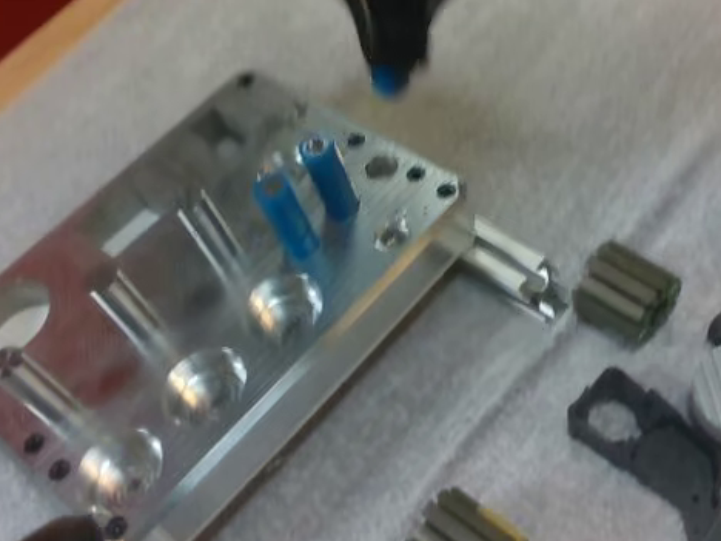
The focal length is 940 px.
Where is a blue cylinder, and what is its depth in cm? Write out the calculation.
Position in the image: (318, 151)
Opposite edges: (311, 137), (350, 216)
Size in pixels = sqrt((350 - 311)^2 + (216 - 137)^2) = 88 px
Actual size: about 4.4 cm
Depth = focal length * actual size / size in pixels = 940 * 4.4 / 88 = 47.0 cm
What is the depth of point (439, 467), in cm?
44.5
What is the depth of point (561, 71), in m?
0.577
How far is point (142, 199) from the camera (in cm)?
50.7
